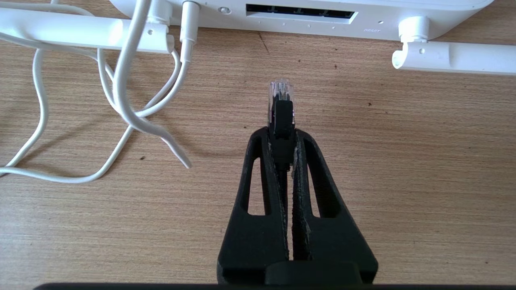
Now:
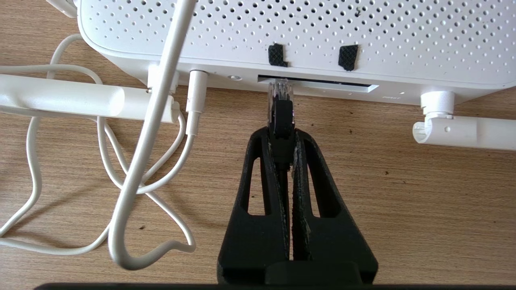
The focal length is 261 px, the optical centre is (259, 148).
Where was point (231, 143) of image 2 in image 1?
[223, 79]
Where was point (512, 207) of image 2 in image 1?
[485, 134]
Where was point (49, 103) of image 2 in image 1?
[52, 34]
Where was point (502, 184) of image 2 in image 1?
[476, 113]
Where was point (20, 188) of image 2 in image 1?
[28, 124]
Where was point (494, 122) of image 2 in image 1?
[466, 45]
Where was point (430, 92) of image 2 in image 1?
[407, 19]
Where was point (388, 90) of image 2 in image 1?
[368, 18]
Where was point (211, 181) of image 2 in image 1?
[205, 113]
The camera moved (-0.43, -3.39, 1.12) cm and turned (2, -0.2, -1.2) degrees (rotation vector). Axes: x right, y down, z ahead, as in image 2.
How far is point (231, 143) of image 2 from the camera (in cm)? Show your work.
Same point in image 1: (223, 79)
Lens distortion: small
Corrected for the turn = (223, 79) rotated by (-2, 0.2, 1.2) degrees = (226, 88)
Parallax in y = 88 - 143 = -55 px
Pixels from centre = 88 - 148 = -60 px
Depth = (focal length * move down - pixels from centre * move ahead) / parallax = (261 * (-3.39) - (-60) * 1.12) / (-55) = (-884.79 - (-67.2)) / (-55) = -817.59 / (-55) = 14.9 cm
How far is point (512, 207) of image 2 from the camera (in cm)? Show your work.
Same point in image 1: (485, 134)
Lens distortion: small
Corrected for the turn = (485, 134) rotated by (-2, 0.2, 1.2) degrees = (487, 148)
Parallax in y = 148 - 207 = -59 px
Pixels from centre = 148 - 148 = 0 px
Depth = (focal length * move down - pixels from centre * move ahead) / parallax = (261 * (-3.39) - 0 * 1.12) / (-59) = (-884.79 - 0) / (-59) = -884.79 / (-59) = 15.0 cm
